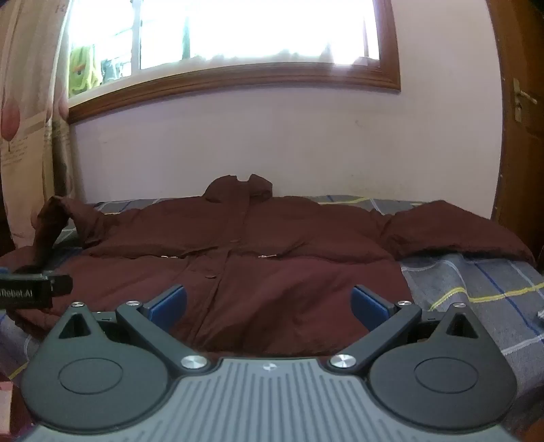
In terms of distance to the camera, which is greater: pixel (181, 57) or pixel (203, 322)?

Pixel (181, 57).

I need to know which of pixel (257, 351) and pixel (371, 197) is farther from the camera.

Pixel (371, 197).

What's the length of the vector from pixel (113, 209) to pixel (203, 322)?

26.2 inches.

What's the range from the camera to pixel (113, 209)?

27.8 inches.

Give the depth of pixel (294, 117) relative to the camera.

26.0 inches.

